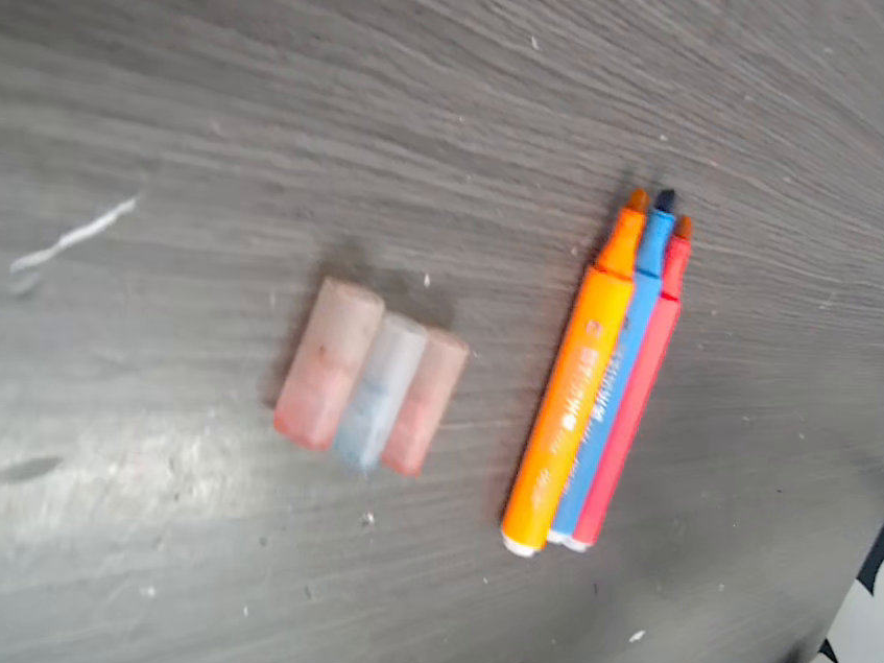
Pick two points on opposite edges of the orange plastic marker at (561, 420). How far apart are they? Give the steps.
Actual size ≈ 12.2 cm
Opposite edges: (516, 554), (640, 191)
Size in pixels = sqrt((640 - 516)^2 + (554 - 191)^2) = 384 px
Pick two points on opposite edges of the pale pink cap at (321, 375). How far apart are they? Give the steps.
Actual size ≈ 3.8 cm
Opposite edges: (295, 443), (357, 286)
Size in pixels = sqrt((357 - 295)^2 + (443 - 286)^2) = 169 px
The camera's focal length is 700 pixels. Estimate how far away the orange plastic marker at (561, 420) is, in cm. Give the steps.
Distance = focal length * actual size / size in pixels = 700 * 12.2 / 384 = 22.2 cm
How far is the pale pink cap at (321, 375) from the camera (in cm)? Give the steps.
Distance = focal length * actual size / size in pixels = 700 * 3.8 / 169 = 15.7 cm
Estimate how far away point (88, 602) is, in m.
0.161
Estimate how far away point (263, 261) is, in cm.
15.7
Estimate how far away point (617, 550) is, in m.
0.318
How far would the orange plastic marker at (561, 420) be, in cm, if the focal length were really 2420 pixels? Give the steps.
Distance = focal length * actual size / size in pixels = 2420 * 12.2 / 384 = 76.9 cm
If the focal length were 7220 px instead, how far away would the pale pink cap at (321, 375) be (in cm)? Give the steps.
Distance = focal length * actual size / size in pixels = 7220 * 3.8 / 169 = 162.3 cm
